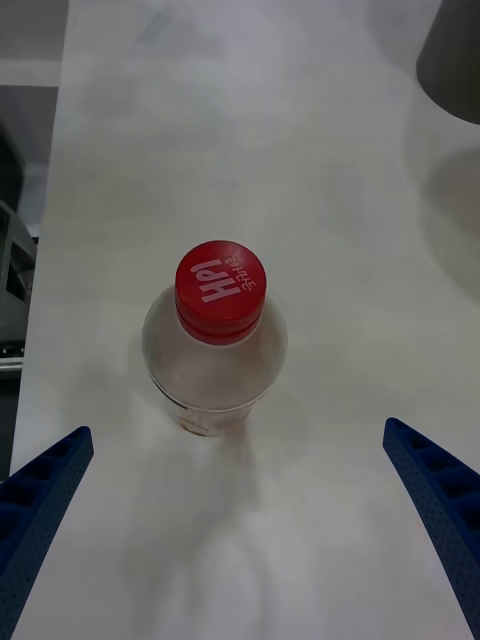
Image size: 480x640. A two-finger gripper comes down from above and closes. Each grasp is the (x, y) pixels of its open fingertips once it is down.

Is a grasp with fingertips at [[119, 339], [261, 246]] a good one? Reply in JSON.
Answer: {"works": true}

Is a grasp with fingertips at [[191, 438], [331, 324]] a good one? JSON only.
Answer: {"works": false, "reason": "slips"}

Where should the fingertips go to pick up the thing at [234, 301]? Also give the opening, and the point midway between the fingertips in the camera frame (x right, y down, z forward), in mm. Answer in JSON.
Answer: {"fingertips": [[129, 275], [300, 370]], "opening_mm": 75, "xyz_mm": [-9, -1, 150]}

